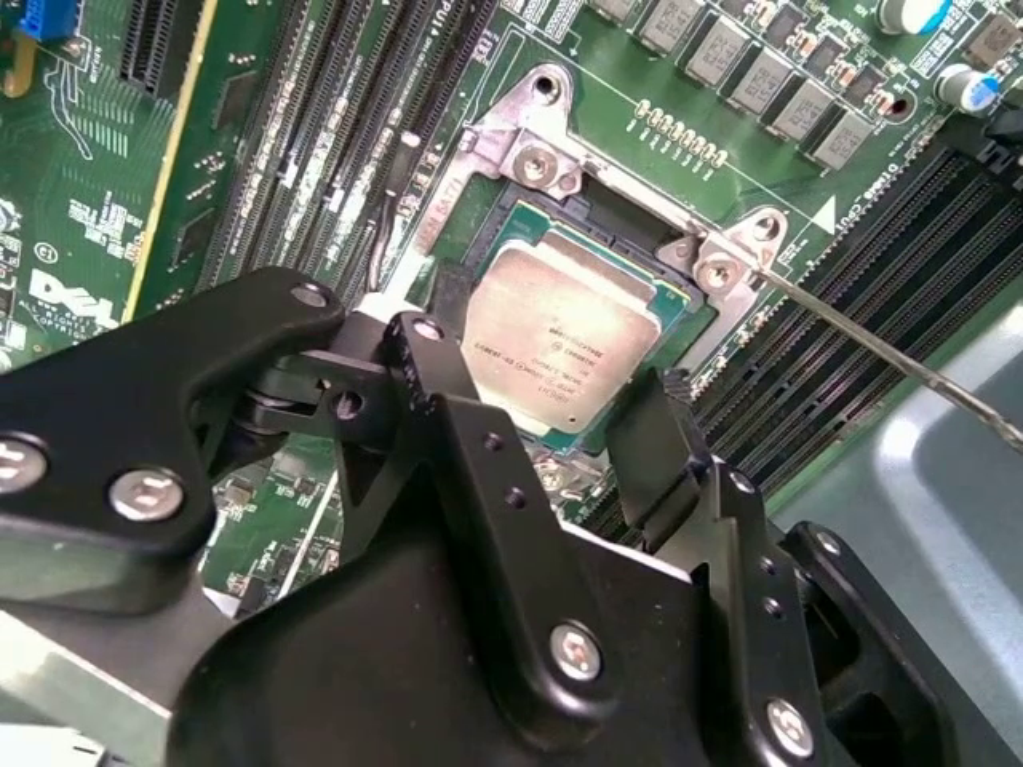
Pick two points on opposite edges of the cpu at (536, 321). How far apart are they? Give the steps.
Actual size ≈ 4.3 cm
Edge pixels: (476, 287), (632, 375)
Apparent size = sqrt((632 - 476)^2 + (375 - 287)^2) = 179 px
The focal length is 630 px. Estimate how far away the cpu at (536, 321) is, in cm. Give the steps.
Depth = focal length * actual size / apparent size = 630 * 4.3 / 179 = 15.1 cm
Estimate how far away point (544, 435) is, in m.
0.163
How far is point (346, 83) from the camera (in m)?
0.122
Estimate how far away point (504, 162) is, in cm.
12.7
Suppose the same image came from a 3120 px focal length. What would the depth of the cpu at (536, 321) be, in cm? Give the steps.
Depth = focal length * actual size / apparent size = 3120 * 4.3 / 179 = 74.9 cm
